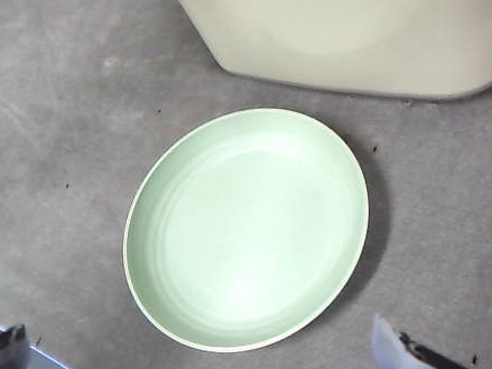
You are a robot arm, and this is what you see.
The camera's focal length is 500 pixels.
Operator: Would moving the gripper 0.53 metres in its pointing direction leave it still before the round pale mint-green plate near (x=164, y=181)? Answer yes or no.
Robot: no
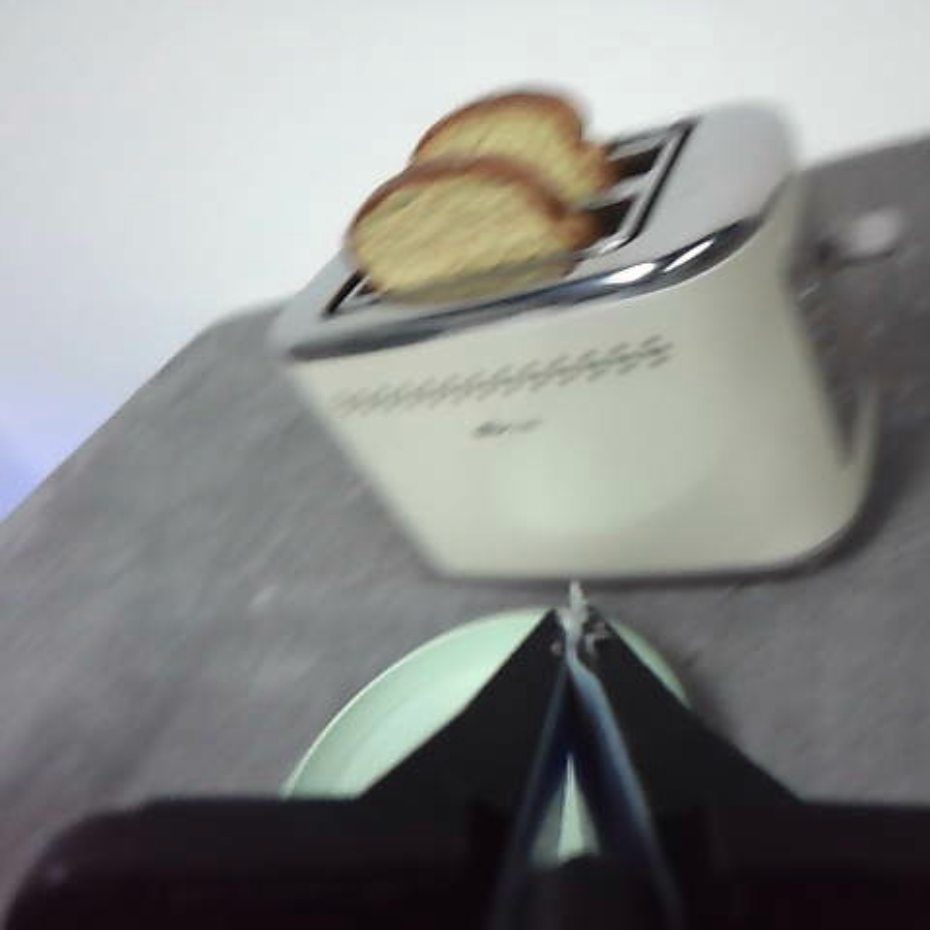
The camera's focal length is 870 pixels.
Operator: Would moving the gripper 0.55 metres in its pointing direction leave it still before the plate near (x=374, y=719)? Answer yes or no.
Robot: no
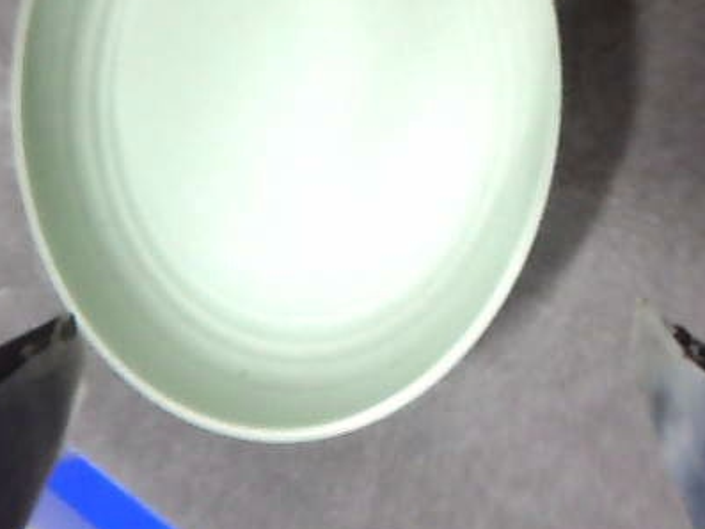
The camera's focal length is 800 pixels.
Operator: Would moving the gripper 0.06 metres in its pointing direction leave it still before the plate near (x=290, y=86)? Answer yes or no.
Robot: yes
